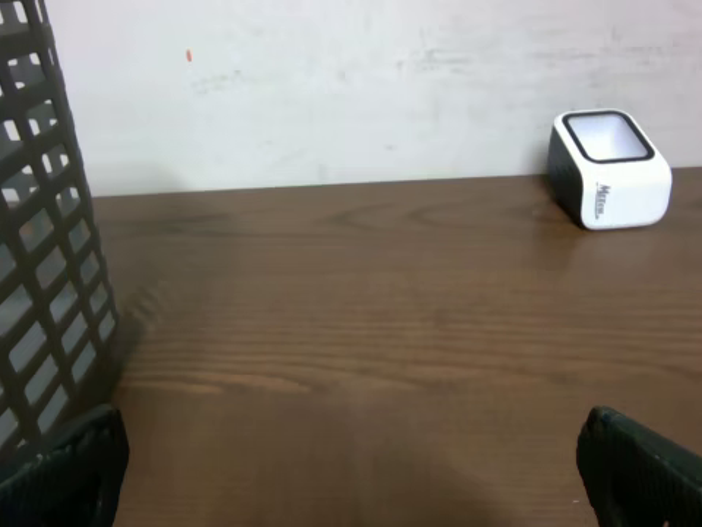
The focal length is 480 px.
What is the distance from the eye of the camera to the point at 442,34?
1.694 feet

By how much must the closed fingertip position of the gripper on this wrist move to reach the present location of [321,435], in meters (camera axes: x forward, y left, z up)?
(0.192, 0.017, -0.070)

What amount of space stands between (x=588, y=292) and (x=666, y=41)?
329 millimetres

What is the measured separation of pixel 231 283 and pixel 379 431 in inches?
8.20

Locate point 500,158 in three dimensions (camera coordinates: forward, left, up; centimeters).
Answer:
(58.6, -18.5, 12.9)

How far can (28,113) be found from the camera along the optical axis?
23.0 cm

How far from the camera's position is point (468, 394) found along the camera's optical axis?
1.012ft

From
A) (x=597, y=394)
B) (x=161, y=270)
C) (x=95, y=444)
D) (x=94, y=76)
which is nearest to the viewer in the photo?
(x=95, y=444)

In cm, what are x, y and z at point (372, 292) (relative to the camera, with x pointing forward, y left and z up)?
(40.8, -1.8, -2.4)

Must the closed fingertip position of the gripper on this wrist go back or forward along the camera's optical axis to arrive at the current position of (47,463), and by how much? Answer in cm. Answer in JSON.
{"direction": "back", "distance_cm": 2.1}

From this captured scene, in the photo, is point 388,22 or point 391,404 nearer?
point 391,404

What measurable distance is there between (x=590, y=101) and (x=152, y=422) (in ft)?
1.818

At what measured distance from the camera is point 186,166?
2.000ft

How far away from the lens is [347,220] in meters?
0.522

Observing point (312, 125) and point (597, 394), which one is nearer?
point (597, 394)

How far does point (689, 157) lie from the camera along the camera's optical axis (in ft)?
1.909

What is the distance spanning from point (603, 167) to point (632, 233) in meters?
0.075

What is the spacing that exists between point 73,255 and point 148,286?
0.171 metres

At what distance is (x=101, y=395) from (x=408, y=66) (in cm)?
44.6

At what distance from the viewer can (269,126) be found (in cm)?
57.7

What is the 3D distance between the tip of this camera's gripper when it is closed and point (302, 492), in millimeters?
187

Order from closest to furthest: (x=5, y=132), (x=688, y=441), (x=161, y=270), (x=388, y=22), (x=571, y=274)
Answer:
(x=5, y=132)
(x=688, y=441)
(x=571, y=274)
(x=161, y=270)
(x=388, y=22)

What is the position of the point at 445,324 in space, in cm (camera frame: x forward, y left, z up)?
(36.7, -7.3, -4.7)

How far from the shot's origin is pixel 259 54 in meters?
0.537

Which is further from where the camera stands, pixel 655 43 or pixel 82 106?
pixel 82 106

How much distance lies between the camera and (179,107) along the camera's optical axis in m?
0.571

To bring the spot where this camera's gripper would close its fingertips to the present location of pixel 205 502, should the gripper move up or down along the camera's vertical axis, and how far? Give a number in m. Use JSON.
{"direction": "down", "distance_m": 0.095}
